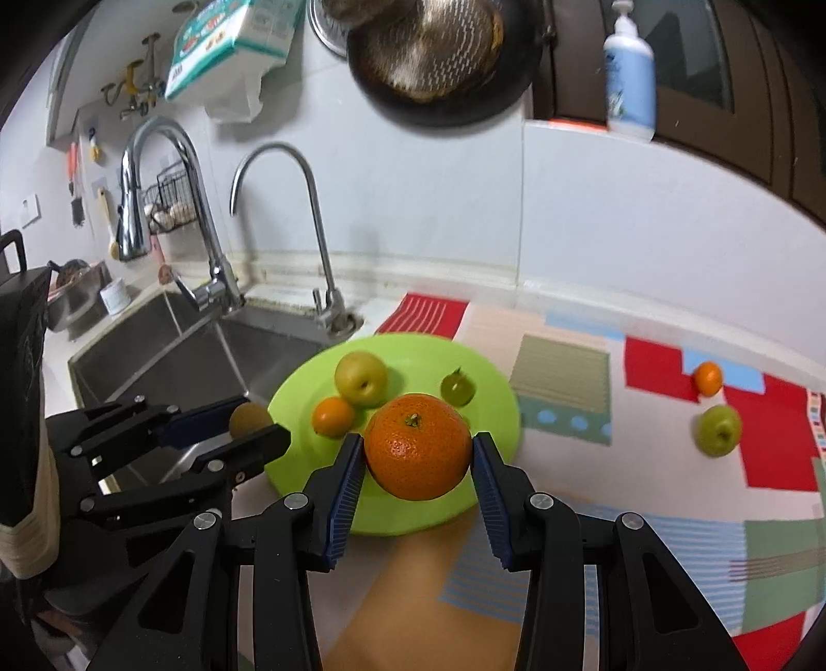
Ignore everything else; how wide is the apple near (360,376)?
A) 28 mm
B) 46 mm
B) 46 mm
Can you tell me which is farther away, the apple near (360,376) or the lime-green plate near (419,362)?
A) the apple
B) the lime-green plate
B) the lime-green plate
